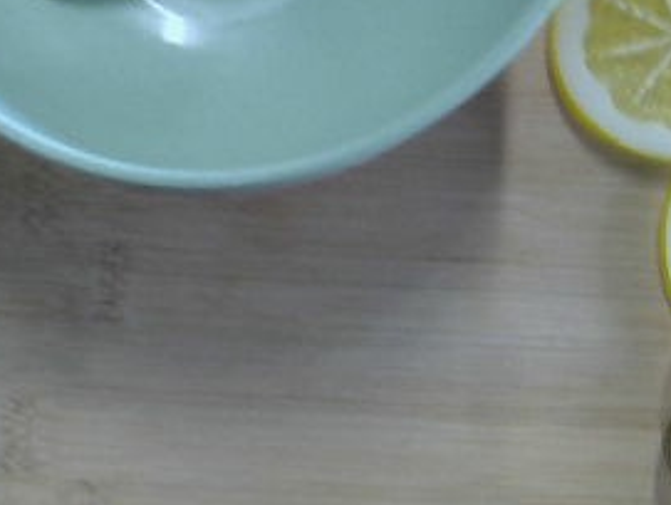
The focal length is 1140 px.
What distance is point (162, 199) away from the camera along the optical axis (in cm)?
26.6

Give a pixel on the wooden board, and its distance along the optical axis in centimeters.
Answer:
(313, 414), 27.1 centimeters

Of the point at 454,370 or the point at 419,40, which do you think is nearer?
the point at 419,40

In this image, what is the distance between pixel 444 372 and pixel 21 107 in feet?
0.40

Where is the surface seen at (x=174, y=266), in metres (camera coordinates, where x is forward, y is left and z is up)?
(0.266, 0.037, -0.003)

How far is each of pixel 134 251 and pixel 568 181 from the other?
10.2 centimetres

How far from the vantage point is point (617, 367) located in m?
0.28

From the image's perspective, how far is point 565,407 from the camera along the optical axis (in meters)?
0.28

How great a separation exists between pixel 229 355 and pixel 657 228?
0.340 feet

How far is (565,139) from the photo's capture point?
0.28 m

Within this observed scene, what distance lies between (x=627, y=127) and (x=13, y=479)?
0.538 feet

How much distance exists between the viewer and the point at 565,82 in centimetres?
27.7

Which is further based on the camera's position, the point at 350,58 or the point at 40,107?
the point at 350,58

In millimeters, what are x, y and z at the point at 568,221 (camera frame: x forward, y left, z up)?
(279, -53, 7)

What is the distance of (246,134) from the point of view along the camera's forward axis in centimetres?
21.9

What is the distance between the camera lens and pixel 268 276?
0.27 m

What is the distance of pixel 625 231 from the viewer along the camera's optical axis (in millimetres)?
280

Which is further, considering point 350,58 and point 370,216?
point 370,216
